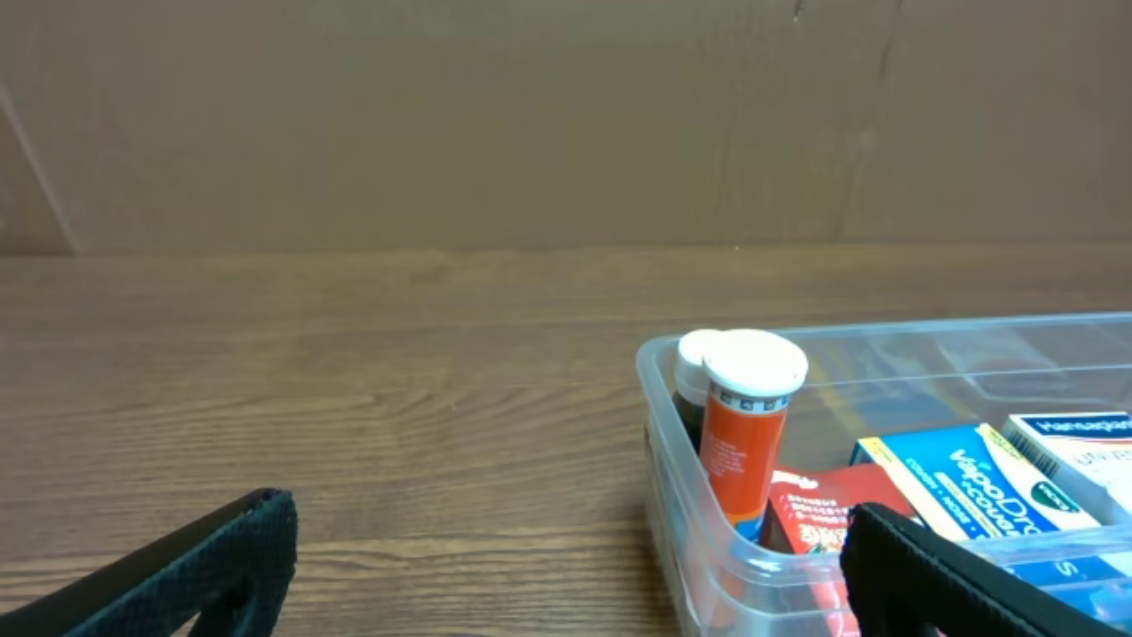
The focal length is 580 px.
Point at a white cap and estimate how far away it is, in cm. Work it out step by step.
Location: (756, 363)
Edge pixels: (707, 353), (806, 373)
Size in the image = √((806 - 707)² + (373 - 353)²) = 101 px
Actual size ≈ 3.2 cm
Distance from the camera = focal length · actual size / size in the image = 580 · 3.2 / 101 = 18.4 cm
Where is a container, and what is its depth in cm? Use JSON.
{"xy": [906, 377], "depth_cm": 30.4}
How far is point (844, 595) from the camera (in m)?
0.18
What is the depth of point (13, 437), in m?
0.35
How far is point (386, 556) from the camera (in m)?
0.28
